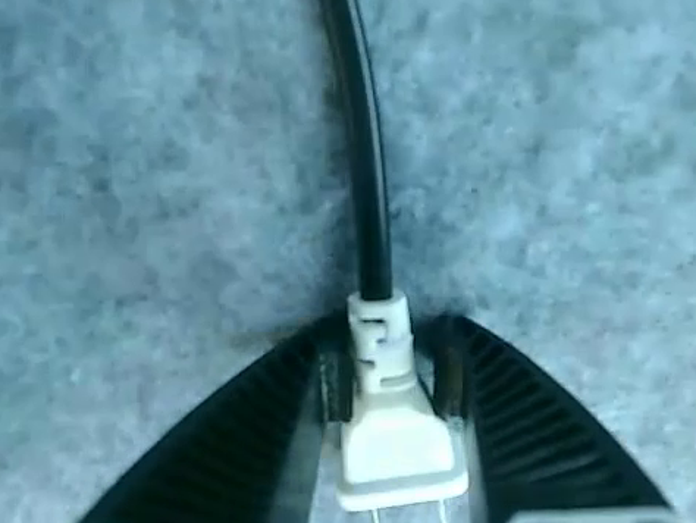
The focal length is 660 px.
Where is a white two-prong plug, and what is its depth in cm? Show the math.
Position in the image: (403, 456)
Edge pixels: (403, 294), (403, 504)
Apparent size = 504 - 294 = 210 px
Physical size ≈ 3.5 cm
Depth = focal length × physical size / apparent size = 660 × 3.5 / 210 = 11.0 cm
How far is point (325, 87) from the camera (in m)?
0.101
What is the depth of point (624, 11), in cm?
10.1
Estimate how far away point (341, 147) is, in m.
0.105
